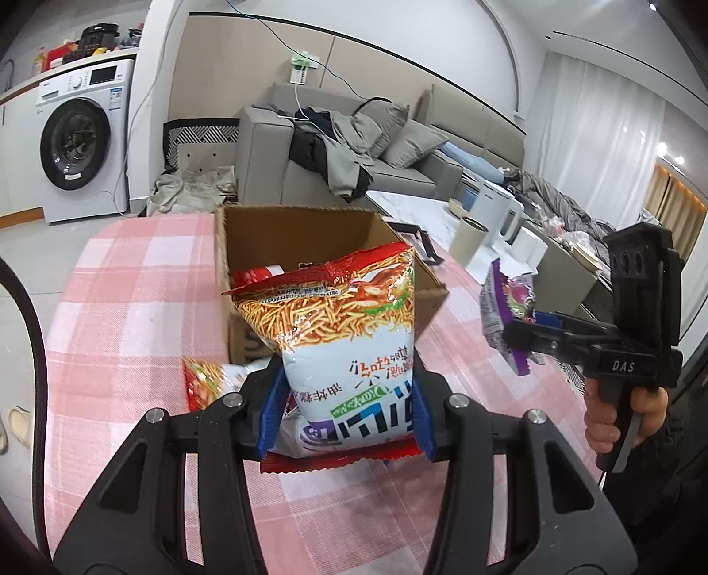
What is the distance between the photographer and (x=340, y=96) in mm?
1802

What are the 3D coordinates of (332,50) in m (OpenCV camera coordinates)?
(-0.115, -1.822, 1.624)

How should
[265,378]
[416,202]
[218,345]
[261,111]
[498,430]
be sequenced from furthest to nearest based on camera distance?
[261,111] > [416,202] > [218,345] > [265,378] > [498,430]

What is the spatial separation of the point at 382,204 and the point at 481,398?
857mm

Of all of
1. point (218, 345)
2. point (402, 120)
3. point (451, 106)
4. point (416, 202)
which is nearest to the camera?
point (218, 345)

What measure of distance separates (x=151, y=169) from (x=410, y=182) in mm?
1682

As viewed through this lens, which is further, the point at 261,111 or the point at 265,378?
the point at 261,111

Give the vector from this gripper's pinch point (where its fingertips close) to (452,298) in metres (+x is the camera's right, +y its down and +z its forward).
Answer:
(0.188, 0.004, 0.330)

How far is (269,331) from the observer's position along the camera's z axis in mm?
99

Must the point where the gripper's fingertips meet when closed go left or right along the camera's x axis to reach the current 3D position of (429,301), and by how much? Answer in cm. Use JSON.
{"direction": "right", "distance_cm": 8.5}

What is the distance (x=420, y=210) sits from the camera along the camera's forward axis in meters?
1.170

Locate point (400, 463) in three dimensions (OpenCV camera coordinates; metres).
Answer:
(0.050, 0.177, 0.210)

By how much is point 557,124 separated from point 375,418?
13.932 feet

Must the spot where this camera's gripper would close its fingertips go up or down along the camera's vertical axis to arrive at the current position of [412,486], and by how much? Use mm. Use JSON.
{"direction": "down", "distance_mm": 160}

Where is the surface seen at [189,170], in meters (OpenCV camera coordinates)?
(-1.215, -0.817, 1.724)

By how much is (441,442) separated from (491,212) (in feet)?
3.771

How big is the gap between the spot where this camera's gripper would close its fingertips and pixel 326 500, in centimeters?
16.9

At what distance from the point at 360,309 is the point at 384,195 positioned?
114.7cm

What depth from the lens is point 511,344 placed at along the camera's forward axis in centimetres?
17.2

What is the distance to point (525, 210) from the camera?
1348 mm

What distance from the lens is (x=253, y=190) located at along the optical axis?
4.206ft

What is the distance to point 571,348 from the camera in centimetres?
13.7

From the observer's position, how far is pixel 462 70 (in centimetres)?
217.1

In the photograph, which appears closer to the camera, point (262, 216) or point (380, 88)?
point (262, 216)

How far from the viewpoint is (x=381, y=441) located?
9.7 centimetres

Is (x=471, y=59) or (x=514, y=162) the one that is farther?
(x=514, y=162)

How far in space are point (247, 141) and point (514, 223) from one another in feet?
4.386
